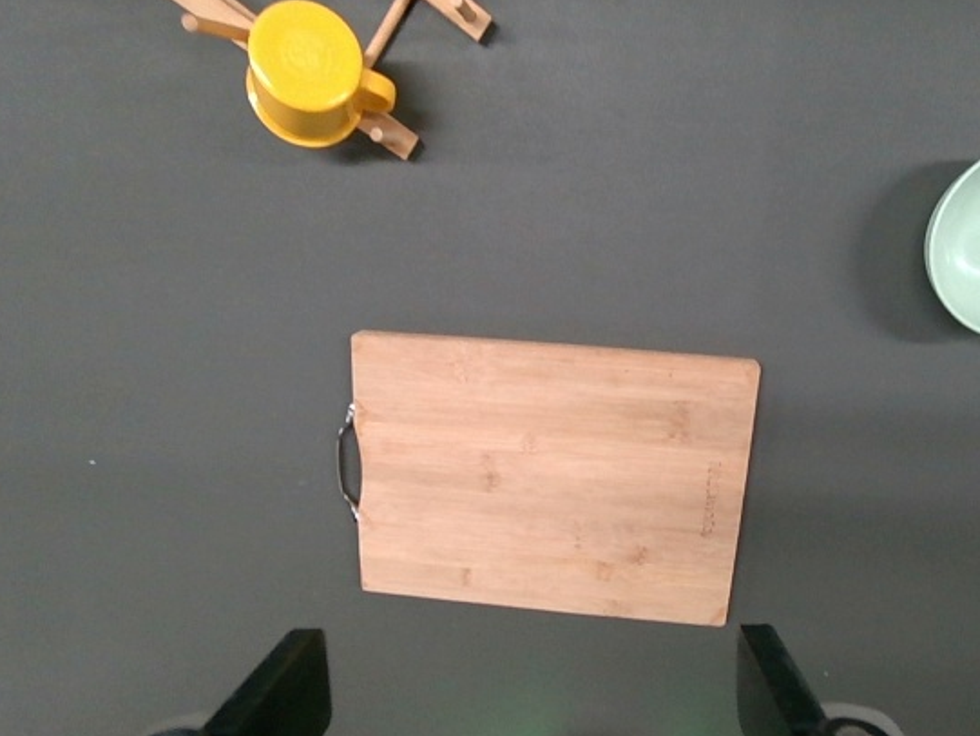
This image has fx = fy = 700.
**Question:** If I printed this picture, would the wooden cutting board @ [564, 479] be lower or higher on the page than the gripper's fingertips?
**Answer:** higher

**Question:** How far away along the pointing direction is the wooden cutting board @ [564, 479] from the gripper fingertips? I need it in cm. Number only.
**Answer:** 42.2

